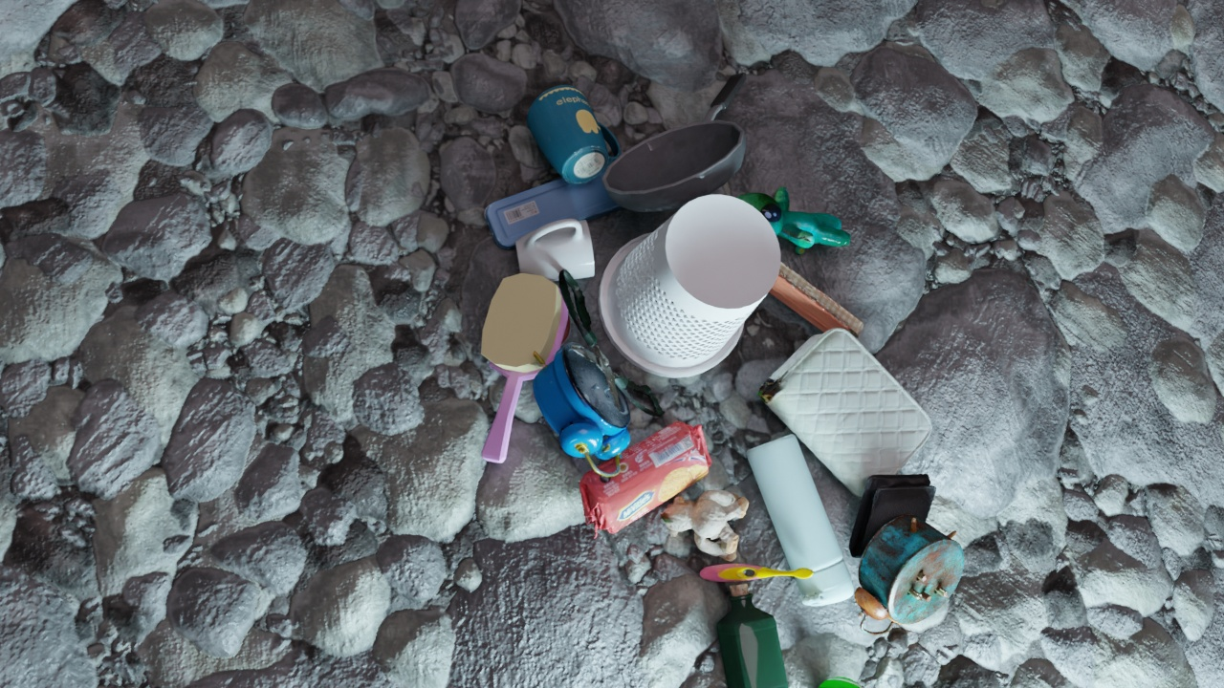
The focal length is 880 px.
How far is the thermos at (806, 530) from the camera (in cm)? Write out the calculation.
Opposite edges: (770, 441), (832, 604)
Physical size parallel to the image plane ≈ 21.3 cm
Size in pixels = √((832 − 770)² + (604 − 441)²) = 174 px
Distance = focal length × physical size / size in pixels = 880 × 21.3 / 174 = 107.7 cm
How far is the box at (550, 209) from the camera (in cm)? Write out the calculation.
Opposite edges: (490, 228), (604, 187)
Physical size parallel to the image plane ≈ 15.7 cm
Size in pixels = √((604 − 490)² + (228 − 187)²) = 121 px
Distance = focal length × physical size / size in pixels = 880 × 15.7 / 121 = 114.2 cm
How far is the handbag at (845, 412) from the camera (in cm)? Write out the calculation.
Opposite edges: (793, 353), (902, 467)
Physical size parallel to the image plane ≈ 20.2 cm
Size in pixels = √((902 − 793)² + (467 − 353)²) = 158 px
Distance = focal length × physical size / size in pixels = 880 × 20.2 / 158 = 112.5 cm
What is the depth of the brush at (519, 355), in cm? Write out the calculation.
Opposite edges: (561, 294), (482, 455)
Physical size parallel to the image plane ≈ 21.1 cm
Size in pixels = √((561 − 482)² + (455 − 294)²) = 179 px
Distance = focal length × physical size / size in pixels = 880 × 21.1 / 179 = 103.7 cm
